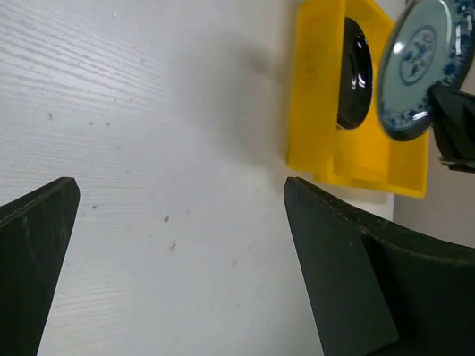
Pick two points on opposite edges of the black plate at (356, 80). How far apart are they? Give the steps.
Physical size ~ 13.4 cm
Edge pixels: (352, 128), (360, 28)
Size in pixels = sqrt((360 - 352)**2 + (128 - 28)**2) = 100 px
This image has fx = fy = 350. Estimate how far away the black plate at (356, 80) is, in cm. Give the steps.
Depth = focal length * physical size / size in pixels = 350 * 13.4 / 100 = 46.9 cm
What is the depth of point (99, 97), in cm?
26.0
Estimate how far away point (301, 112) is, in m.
0.42
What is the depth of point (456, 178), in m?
0.68
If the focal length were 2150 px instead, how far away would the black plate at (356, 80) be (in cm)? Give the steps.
Depth = focal length * physical size / size in pixels = 2150 * 13.4 / 100 = 288.1 cm
